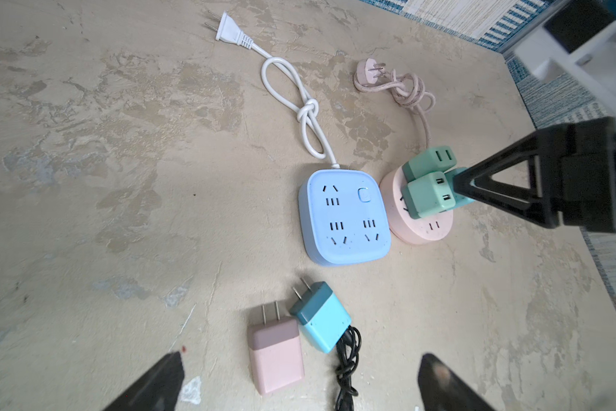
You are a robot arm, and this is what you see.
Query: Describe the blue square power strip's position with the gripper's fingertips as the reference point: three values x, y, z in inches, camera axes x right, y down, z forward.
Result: (1.8, -1.1, 6.8)
